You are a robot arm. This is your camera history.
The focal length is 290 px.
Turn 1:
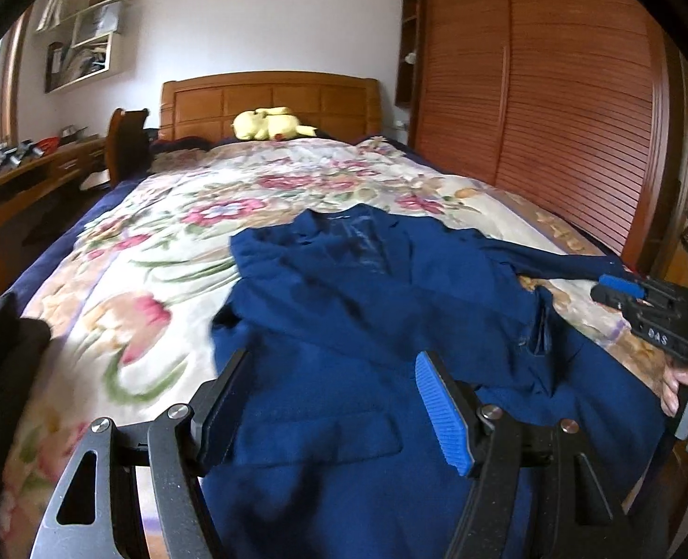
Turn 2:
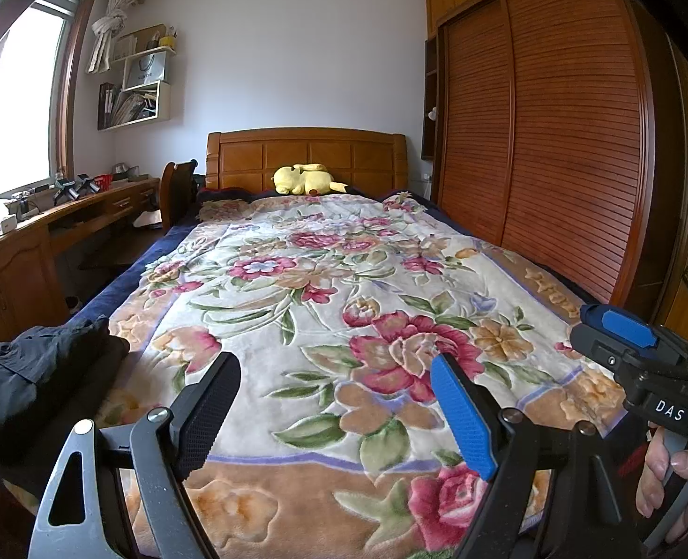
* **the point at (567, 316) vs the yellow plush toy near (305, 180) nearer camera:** the point at (567, 316)
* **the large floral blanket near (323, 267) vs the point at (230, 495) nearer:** the point at (230, 495)
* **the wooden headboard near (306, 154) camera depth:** 182.6 cm
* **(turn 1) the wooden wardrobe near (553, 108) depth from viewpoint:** 66.3 cm
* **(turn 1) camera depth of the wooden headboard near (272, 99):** 147.5 cm
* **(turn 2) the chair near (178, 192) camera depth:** 125.5 cm
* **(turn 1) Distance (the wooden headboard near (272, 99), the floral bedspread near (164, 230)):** 137.5 cm
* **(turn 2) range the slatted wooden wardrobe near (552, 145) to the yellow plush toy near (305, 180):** 137.9 cm
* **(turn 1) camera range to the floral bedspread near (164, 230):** 52.5 cm
